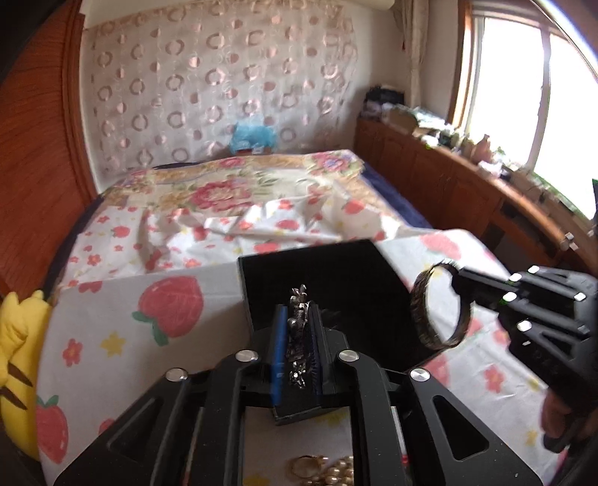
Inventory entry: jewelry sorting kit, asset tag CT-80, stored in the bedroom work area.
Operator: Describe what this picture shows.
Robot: In a bedroom, a black gripper holds a silvery piece of jewelry over an open black box on a bed with strawberry and flower prints, while a second gripper at the right holds a bracelet-like ring.
Operator: Which sits closer to the camera, the point at 126,137 or the point at 368,326, in this frame? Return JSON.
Robot: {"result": "point at 368,326"}
Operator: If you stretched a string from the open black jewelry box at pixel 336,262 straight to the point at 194,97, how long would it be? Report lengths in centimetres. Return JSON.
Robot: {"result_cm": 187.7}
Operator: Please give distance of the point at 329,377 from the point at 126,137. Report lengths in centimetres. Return JSON.
Robot: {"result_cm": 214.8}
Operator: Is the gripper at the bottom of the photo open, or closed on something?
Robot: It is closed on a shiny silver piece of jewelry.
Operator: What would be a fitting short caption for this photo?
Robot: Grippers handling jewelry over a bed
Operator: Could you estimate how far the open black jewelry box at pixel 336,262 is from the camera? Report lengths in centimetres. Return JSON.
Robot: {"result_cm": 21.3}
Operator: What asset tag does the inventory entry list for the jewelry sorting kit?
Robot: CT-80
